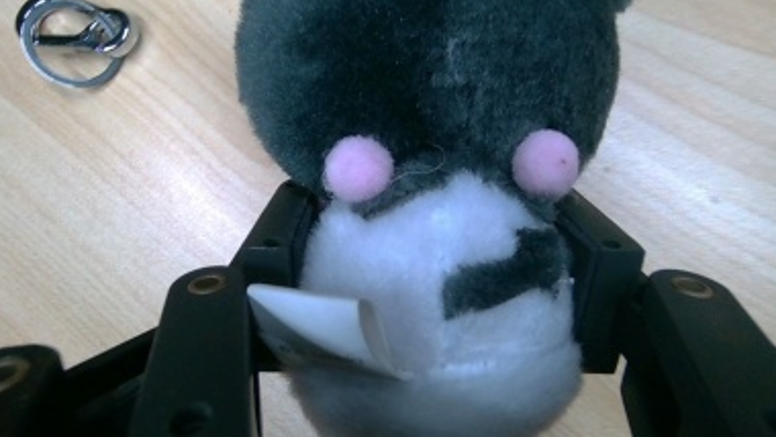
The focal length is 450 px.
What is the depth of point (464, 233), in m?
0.07
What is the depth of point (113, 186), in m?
0.16
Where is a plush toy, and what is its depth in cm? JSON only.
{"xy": [425, 54], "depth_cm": 7.1}
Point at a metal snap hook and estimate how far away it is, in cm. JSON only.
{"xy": [107, 37], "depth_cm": 15.7}
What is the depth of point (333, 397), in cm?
7.1
